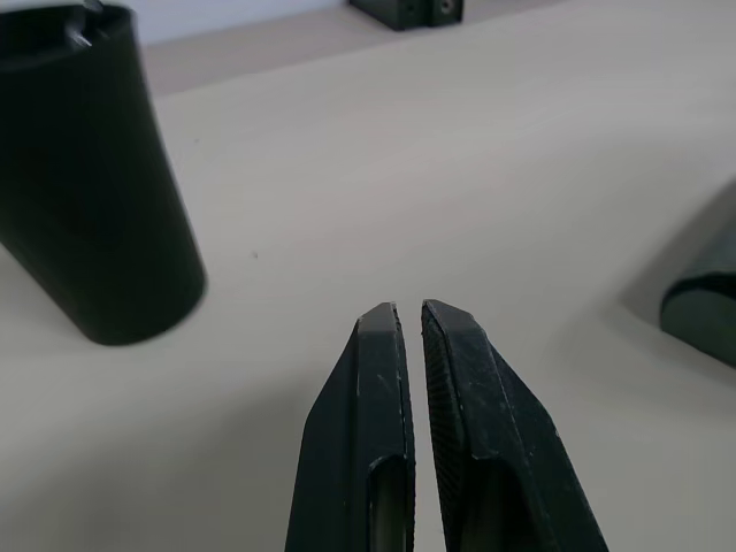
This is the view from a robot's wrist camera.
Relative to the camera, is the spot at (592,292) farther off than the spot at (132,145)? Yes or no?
Yes

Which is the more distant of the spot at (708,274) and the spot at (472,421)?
The spot at (708,274)

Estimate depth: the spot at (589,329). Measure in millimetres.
Around 186 mm

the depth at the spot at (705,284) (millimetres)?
Around 167 mm

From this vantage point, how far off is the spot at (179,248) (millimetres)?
Around 184 mm

